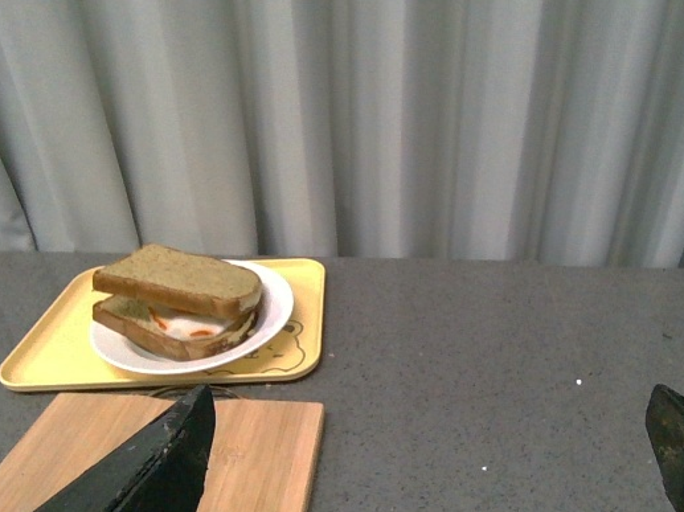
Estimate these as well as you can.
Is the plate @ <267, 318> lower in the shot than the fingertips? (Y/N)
N.
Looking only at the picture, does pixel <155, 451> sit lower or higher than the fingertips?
Lower.
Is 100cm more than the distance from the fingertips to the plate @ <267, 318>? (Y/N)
Y.
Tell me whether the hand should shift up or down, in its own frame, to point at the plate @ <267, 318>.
Down.
